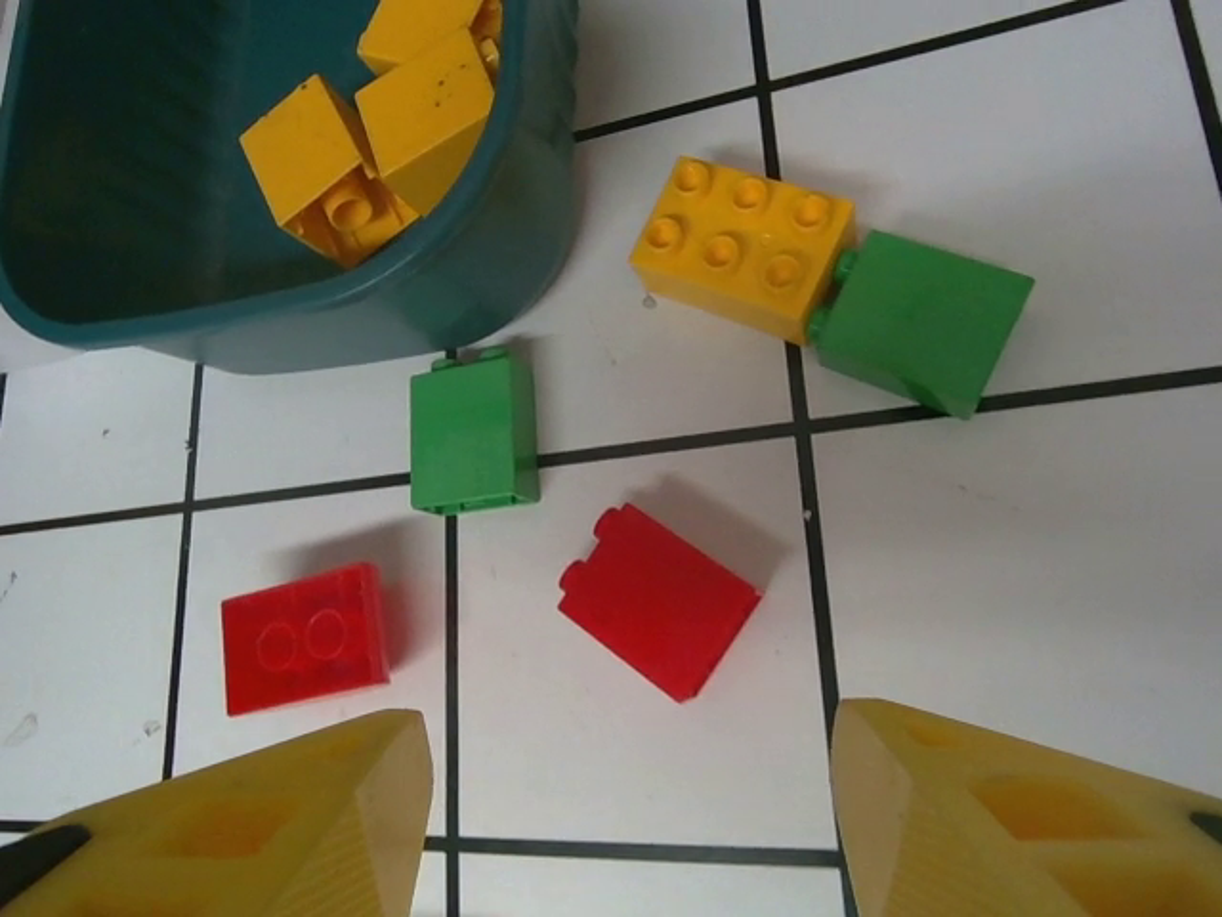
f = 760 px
Input: To put the flat red brick at (x=306, y=637) where the orange six-stud brick at (x=747, y=245) is, should it go right or left in the photo?
Output: right
Input: Which way must the green brick at (x=474, y=436) move to reach the orange six-stud brick at (x=747, y=245), left or right?
Output: right
Input: Horizontally in the photo, is the path from the flat red brick at (x=306, y=637) to the tilted red brick at (x=659, y=597) to the right or to the left?
Output: right
Input: With respect to the picture, does the green brick at (x=474, y=436) head down or up to reach the flat red brick at (x=306, y=637)?
Output: down
Input: Fingers open to 5 centimeters. Is the flat red brick at (x=306, y=637) narrow enough for them? True or false?
Output: true
Input: Ignoring horizontal offset, is the tilted red brick at (x=659, y=597) down or up from the green brick at (x=474, y=436) in the frame?
Output: down
Input: To reach the flat red brick at (x=306, y=637), which vertical direction in the picture must the orange six-stud brick at (x=747, y=245) travel?
Output: down
